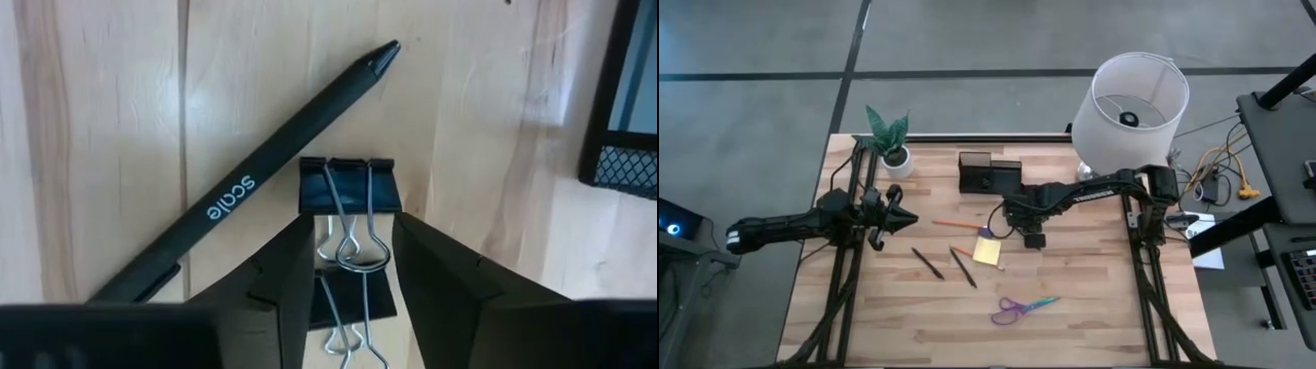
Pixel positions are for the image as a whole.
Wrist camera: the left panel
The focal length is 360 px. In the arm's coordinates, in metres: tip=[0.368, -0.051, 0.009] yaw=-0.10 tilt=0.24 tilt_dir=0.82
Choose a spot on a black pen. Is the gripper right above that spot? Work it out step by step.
Black pen: pixel (274, 164)
Spot straight below the gripper: (351, 217)
Offset right in the image ≈ -0.026 m
Offset up in the image ≈ 0.019 m
Image right, in the arm's axes = (cos(yaw), sin(yaw)) = (cos(-0.10), sin(-0.10)) = (0.995, -0.100)
Image up, in the arm's axes = (-sin(yaw), cos(yaw)) = (0.100, 0.995)
Move = offset right × image right + offset up × image up = -0.026 × (0.995, -0.100) + 0.019 × (0.100, 0.995) = (-0.024, 0.022) m
Goal = tip + move = (0.368, -0.051) + (-0.024, 0.022) = (0.344, -0.029) m
Distance to move = √((-0.024)² + 0.022²) = 0.033 m
Lined up (within 0.02 m)? 0.033 ≥ 0.02, so no
